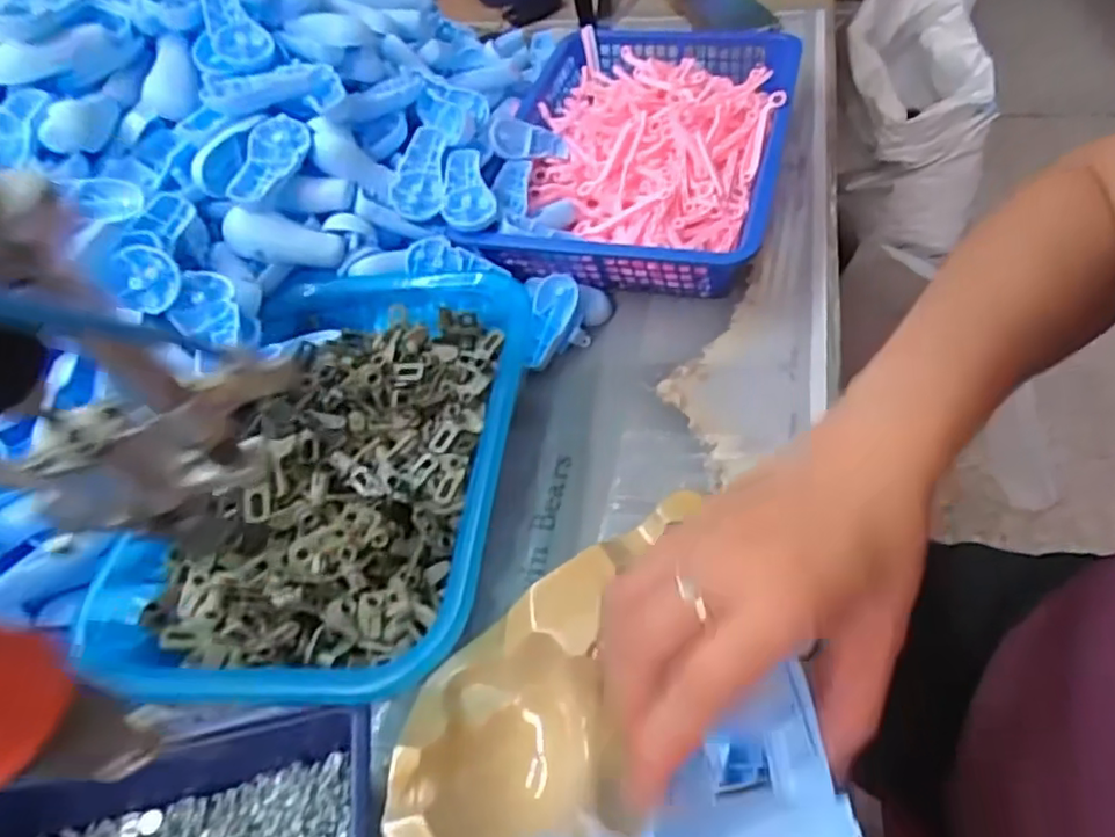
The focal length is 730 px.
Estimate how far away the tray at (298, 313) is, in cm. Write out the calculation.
Endpoints: (80, 670), (525, 290)
Actual size ~ 32.7 cm
Size in pixels = sqrt((525 - 80)**2 + (670 - 290)**2) = 585 px
Distance from the camera = focal length * actual size / size in pixels = 730 * 32.7 / 585 = 40.8 cm
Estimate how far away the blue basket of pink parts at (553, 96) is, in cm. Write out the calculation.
Endpoints: (460, 236), (766, 236)
Actual size ~ 24.1 cm
Size in pixels = 766 - 460 = 306 px
Distance from the camera = focal length * actual size / size in pixels = 730 * 24.1 / 306 = 57.5 cm
